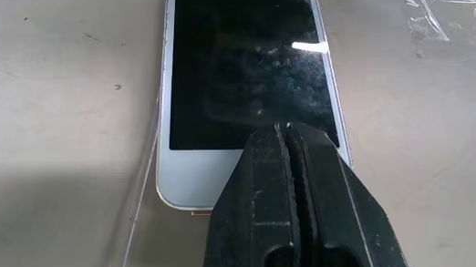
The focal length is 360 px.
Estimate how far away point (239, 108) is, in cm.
11.2
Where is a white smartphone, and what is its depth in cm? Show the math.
Location: (246, 60)
Endpoints: (163, 75), (326, 40)
Size in the image = √((326 - 163)² + (75 - 40)²) = 167 px
True size ≈ 6.0 cm
Distance from the camera = focal length · true size / size in the image = 360 · 6.0 / 167 = 12.9 cm
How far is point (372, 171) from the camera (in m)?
0.115
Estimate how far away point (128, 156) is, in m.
0.105
